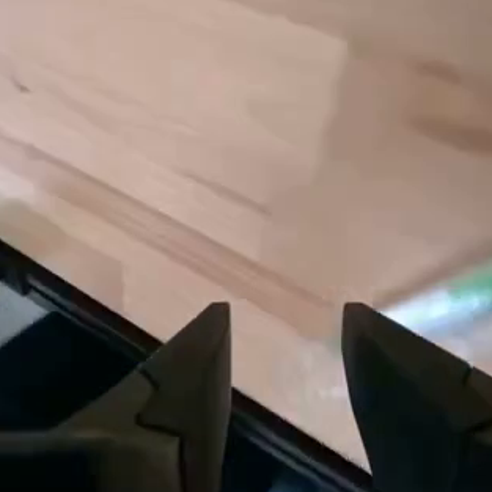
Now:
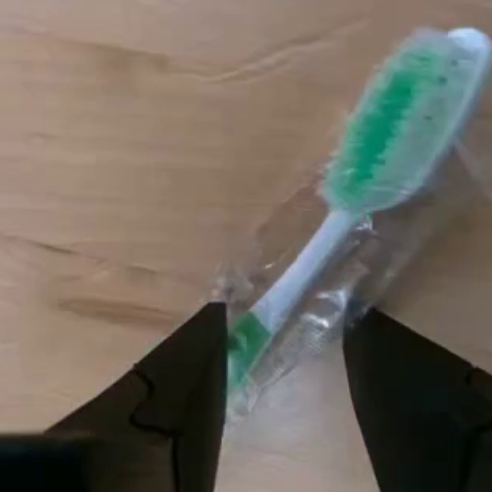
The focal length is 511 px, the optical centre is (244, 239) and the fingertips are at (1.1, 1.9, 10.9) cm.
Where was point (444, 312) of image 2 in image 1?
out of view
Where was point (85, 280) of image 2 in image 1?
[451, 102]
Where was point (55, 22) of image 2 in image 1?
out of view
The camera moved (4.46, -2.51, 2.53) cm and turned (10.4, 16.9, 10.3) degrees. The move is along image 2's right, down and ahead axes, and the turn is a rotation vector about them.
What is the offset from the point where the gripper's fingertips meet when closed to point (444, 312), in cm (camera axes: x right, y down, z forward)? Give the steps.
Same point in image 1: out of view, so can't triangulate
Depth by eye ≈ 10.1 cm
Right of the camera = (x − centre x) × depth ÷ focal length = (444 − 244) × 10.1 ÷ 511 = 4.0 cm
Down from the camera = (y − centre y) × depth ÷ focal length = (312 − 239) × 10.1 ÷ 511 = 1.4 cm
Offset = (right, down, depth) − fingertips = (4.0, 1.4, 10.1) − (1.1, 1.9, 10.9) = (2.9, -0.5, -0.8) cm
Between the fingers? maybe
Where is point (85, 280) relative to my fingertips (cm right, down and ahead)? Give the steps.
Same point in image 1: (451, 102)
Lens distortion: small
Without the rotation = (451, 102) rotated by (-10.4, -16.9, -10.3) degrees = (270, 185)
Parallax in x = 270 − 85 = 185 px
Pixels from centre = 270 − 244 = 26 px
Depth = (focal length × move right − pixels from centre × move ahead) ÷ parallax = (511 × 4.46 − 26 × 2.53) ÷ 185 = (2279.06 − 65.78) ÷ 185 = 2213.28 ÷ 185 = 12.0 cm
Right of the camera = (x − centre x) × depth ÷ focal length = (85 − 244) × 12.0 ÷ 511 = -3.7 cm
Down from the camera = (y − centre y) × depth ÷ focal length = (280 − 239) × 12.0 ÷ 511 = 1.0 cm
Offset = (right, down, depth) − fingertips = (-3.7, 1.0, 12.0) − (1.1, 1.9, 10.9) = (-4.8, -0.9, 1.1) cm
Between the fingers? maybe
